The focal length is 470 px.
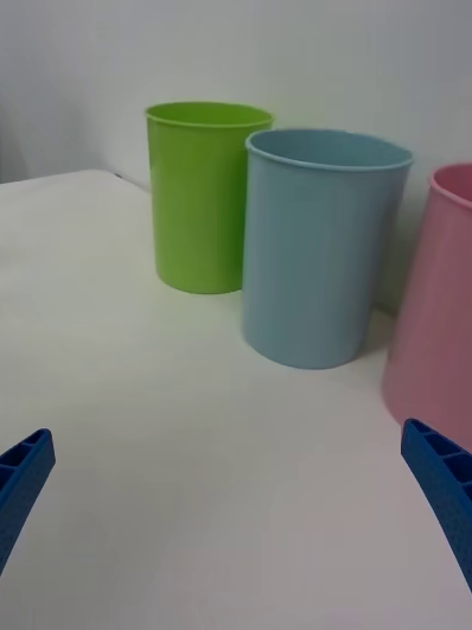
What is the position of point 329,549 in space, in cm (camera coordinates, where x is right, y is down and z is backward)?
(6.7, 16.9, -33.9)

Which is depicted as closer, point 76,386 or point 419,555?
point 419,555

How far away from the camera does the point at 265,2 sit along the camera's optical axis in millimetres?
590

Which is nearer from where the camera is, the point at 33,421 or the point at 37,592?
the point at 37,592

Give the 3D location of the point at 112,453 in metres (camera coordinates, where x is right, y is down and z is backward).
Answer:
(-0.107, 0.119, -0.400)

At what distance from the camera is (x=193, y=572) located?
320mm

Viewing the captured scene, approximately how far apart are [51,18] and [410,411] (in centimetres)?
111.2

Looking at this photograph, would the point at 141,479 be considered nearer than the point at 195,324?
Yes

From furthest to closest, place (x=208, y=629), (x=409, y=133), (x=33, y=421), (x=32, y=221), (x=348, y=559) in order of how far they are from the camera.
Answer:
(x=32, y=221) → (x=409, y=133) → (x=33, y=421) → (x=348, y=559) → (x=208, y=629)

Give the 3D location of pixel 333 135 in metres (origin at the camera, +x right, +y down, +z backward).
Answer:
(0.110, -0.201, -0.521)

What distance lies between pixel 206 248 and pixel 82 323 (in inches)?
7.07

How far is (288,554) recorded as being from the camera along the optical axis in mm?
334

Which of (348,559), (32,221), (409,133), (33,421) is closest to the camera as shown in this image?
(348,559)

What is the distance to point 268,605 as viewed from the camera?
304 mm

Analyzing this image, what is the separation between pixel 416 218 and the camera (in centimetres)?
55.1

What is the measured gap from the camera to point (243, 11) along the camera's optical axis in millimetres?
620

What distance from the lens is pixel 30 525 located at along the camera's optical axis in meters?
0.340

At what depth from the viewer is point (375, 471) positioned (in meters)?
0.400

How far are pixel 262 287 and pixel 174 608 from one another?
0.296 metres

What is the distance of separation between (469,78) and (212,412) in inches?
16.07

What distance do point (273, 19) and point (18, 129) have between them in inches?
43.66

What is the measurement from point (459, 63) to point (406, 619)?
48.0cm

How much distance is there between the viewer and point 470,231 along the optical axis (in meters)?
0.332
